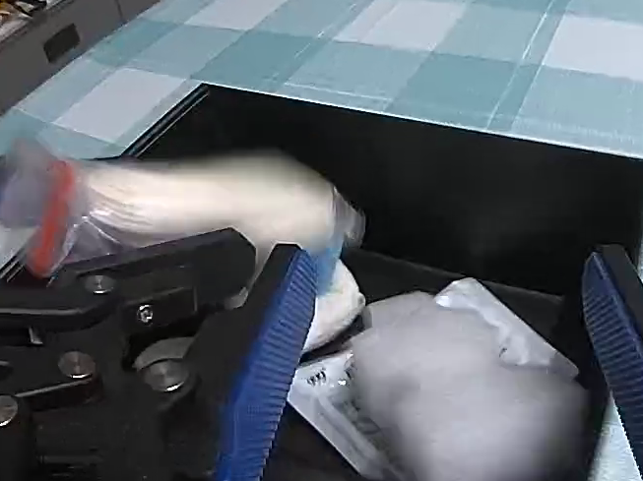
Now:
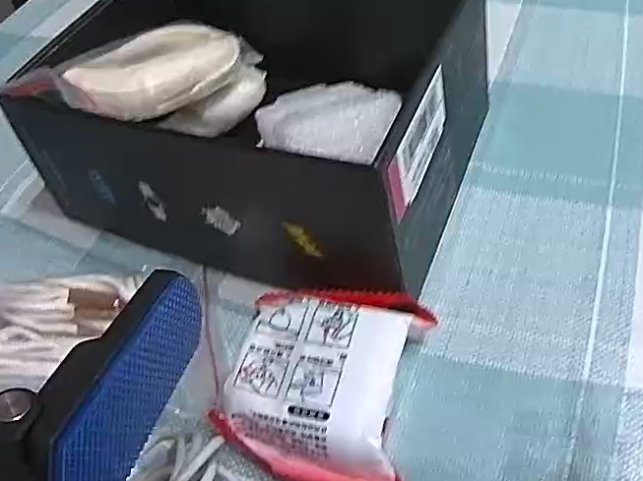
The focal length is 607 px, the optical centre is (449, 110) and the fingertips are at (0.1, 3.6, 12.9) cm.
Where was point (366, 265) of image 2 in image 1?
out of view
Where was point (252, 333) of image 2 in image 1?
out of view
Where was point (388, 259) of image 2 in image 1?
out of view
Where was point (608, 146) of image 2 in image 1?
out of view
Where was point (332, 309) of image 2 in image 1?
out of view
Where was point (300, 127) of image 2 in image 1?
[436, 416]
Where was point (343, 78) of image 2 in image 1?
[459, 268]
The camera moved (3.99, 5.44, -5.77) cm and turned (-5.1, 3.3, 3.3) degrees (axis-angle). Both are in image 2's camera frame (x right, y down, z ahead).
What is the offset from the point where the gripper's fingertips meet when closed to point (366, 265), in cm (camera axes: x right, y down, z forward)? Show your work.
Same point in image 1: out of view, so can't triangulate
Depth by eye ≈ 18.3 cm
Right of the camera ≈ -2.6 cm
Down from the camera ≈ 4.8 cm
From the fingertips = (right, down, depth) - fingertips = (-2.6, 4.8, 18.3) - (0.1, 3.6, 12.9) = (-2.7, 1.2, 5.4) cm
Is that point where the fingertips would close? no
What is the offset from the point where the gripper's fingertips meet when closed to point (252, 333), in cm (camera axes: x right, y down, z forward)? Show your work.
Same point in image 1: out of view, so can't triangulate
Depth by eye ≈ 17.1 cm
Right of the camera ≈ -6.1 cm
Down from the camera ≈ 6.9 cm
From the fingertips = (right, down, depth) - fingertips = (-6.1, 6.9, 17.1) - (0.1, 3.6, 12.9) = (-6.2, 3.3, 4.2) cm
Is that point where the fingertips would close? no
